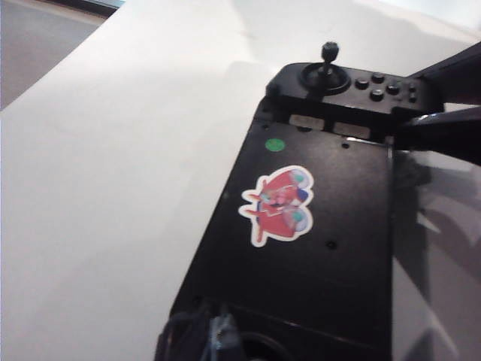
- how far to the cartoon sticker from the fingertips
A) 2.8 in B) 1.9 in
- A) 2.8 in
